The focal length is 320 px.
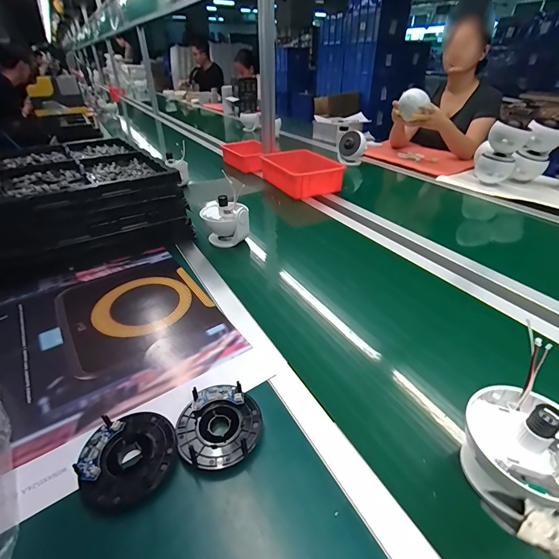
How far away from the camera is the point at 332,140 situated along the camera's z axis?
1.816 metres

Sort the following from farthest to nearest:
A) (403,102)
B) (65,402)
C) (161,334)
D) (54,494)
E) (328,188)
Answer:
(403,102) > (328,188) > (161,334) > (65,402) > (54,494)

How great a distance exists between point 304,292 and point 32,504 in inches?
18.86

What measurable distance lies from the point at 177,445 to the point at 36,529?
0.486 feet

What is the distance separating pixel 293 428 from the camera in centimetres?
41.8

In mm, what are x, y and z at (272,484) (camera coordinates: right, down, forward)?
(-8, 229, 363)

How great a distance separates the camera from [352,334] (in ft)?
1.814

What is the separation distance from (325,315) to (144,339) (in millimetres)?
313

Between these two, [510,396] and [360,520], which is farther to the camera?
[510,396]

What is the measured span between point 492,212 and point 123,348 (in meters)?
1.264

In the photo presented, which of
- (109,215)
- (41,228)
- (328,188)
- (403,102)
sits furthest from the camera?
(403,102)

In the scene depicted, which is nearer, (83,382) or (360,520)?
(360,520)

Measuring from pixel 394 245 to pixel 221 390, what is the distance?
664 millimetres

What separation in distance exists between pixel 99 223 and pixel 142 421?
461 millimetres

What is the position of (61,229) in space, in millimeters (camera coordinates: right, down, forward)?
(-435, -100, 649)

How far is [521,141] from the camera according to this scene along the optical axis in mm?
1081

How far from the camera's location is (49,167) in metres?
0.799

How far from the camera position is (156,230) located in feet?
2.499

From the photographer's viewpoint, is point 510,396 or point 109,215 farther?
point 109,215

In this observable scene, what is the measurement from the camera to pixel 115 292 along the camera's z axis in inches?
25.76

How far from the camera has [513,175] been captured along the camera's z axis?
1.184m

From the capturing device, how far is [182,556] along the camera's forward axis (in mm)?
308

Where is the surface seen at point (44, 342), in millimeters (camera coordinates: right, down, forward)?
(-390, 105, 539)
